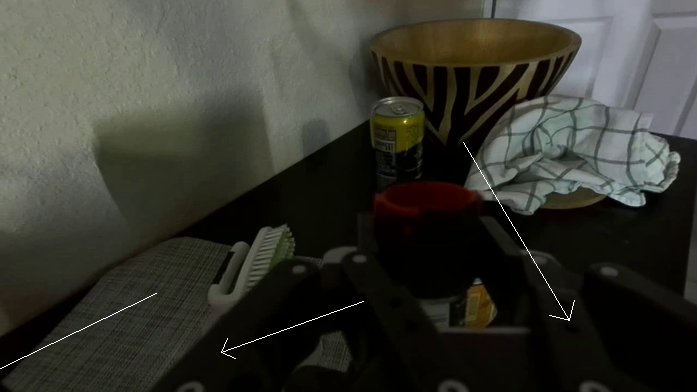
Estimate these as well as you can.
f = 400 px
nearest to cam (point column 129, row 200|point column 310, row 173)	point column 129, row 200
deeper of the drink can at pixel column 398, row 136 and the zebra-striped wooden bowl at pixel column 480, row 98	zebra-striped wooden bowl
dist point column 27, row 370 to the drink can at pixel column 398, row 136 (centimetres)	40.0
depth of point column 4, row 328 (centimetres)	39.1
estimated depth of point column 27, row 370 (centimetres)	35.0
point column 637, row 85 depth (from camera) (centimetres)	123.3
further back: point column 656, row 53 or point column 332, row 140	point column 656, row 53
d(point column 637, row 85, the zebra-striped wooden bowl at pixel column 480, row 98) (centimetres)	101.9
